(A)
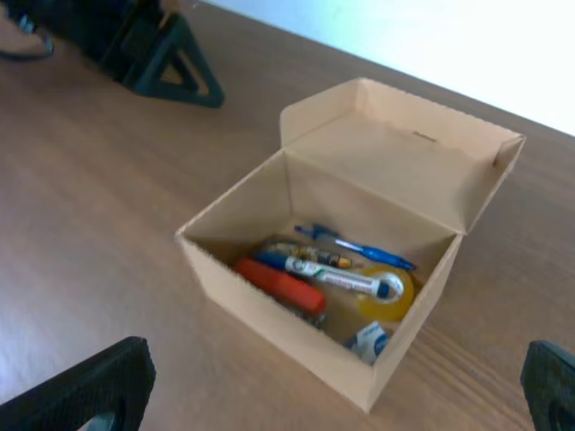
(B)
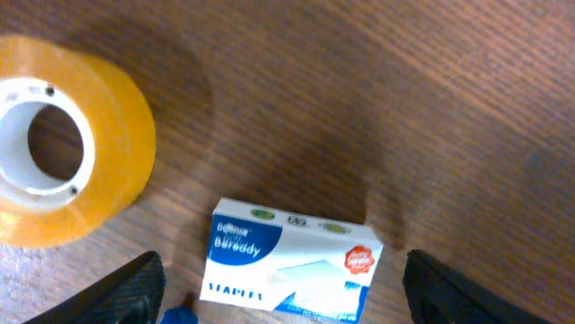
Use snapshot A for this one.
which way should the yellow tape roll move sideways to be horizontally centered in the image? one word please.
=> Left.
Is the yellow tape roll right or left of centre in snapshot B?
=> Left.
